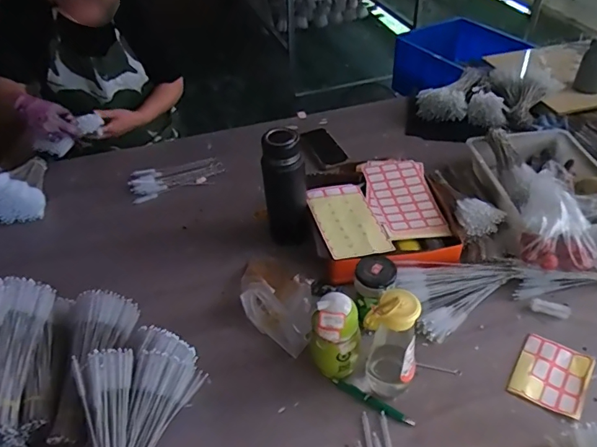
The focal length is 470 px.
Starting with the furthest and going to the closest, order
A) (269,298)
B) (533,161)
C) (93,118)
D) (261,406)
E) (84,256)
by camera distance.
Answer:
(93,118) > (533,161) > (84,256) > (269,298) > (261,406)

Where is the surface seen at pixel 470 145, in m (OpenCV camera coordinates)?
(0.399, -0.180, 1.085)

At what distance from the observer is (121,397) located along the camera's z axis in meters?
0.654

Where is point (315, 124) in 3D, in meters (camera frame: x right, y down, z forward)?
(0.045, -0.266, 1.269)

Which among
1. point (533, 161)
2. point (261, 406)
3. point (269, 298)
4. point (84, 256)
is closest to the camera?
point (261, 406)

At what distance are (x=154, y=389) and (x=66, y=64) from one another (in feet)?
3.339

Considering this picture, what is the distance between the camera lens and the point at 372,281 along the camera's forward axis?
729mm

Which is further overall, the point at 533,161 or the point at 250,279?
the point at 533,161

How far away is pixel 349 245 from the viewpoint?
0.855m

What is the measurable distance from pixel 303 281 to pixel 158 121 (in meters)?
0.813

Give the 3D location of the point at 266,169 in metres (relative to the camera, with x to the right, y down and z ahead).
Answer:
(-0.060, -0.101, 0.879)

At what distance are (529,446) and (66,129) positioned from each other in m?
1.161

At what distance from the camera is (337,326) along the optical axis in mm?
645

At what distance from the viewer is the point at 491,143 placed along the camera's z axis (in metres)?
1.064

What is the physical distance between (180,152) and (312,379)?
71.5 centimetres

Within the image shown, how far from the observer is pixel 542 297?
32.24 inches

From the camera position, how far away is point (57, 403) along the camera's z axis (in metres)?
0.696

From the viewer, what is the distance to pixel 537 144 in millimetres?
1101

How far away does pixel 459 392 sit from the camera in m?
0.705

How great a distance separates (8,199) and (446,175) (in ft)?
3.178

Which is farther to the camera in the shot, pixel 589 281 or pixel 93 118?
pixel 93 118

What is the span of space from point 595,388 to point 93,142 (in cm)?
124.0

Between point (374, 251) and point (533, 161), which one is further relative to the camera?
point (533, 161)
